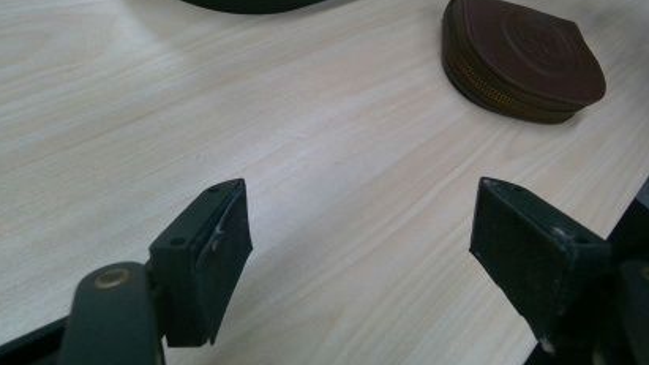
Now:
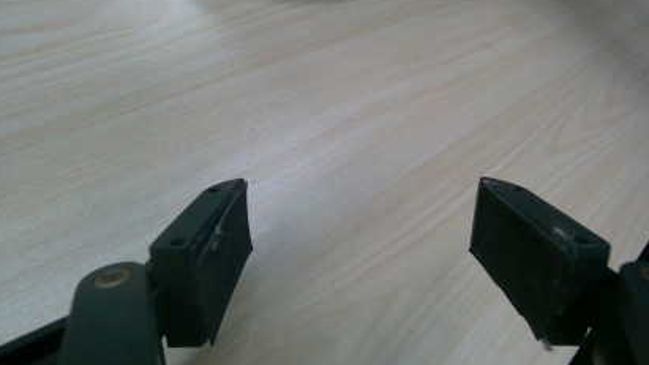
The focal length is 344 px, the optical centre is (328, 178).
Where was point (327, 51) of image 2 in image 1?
[277, 72]
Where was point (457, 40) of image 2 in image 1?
[411, 52]
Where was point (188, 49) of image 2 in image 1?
[135, 79]
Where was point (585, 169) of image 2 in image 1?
[540, 174]
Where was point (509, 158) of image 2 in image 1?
[462, 167]
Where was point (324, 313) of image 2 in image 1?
[269, 334]
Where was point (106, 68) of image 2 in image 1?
[50, 103]
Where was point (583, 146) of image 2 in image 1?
[539, 150]
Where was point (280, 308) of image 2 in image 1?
[224, 332]
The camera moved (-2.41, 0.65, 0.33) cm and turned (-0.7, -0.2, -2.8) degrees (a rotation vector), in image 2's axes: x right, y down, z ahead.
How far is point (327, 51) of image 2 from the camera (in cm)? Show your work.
Match in image 1: (277, 72)
Lens distortion: small
Corrected for the turn = (277, 72) rotated by (0.7, 0.2, 2.8) degrees = (283, 65)
Disparity in x = 283 - 327 = -44 px
Pixels from centre = 283 - 328 = -45 px
Depth = (focal length · move right - pixels from centre · move ahead) / disparity = (344 · (-2.41) - (-45) · 0.33) / (-44) = (-829.04 - (-14.85)) / (-44) = -814.19 / (-44) = 18.5 cm
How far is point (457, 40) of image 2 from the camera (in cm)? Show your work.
Match in image 1: (411, 52)
Lens distortion: small
Corrected for the turn = (411, 52) rotated by (0.7, 0.2, 2.8) degrees = (419, 51)
Disparity in x = 419 - 457 = -38 px
Pixels from centre = 419 - 328 = 91 px
Depth = (focal length · move right - pixels from centre · move ahead) / disparity = (344 · (-2.41) - 91 · 0.33) / (-38) = (-829.04 - 30.03) / (-38) = -859.07 / (-38) = 22.6 cm
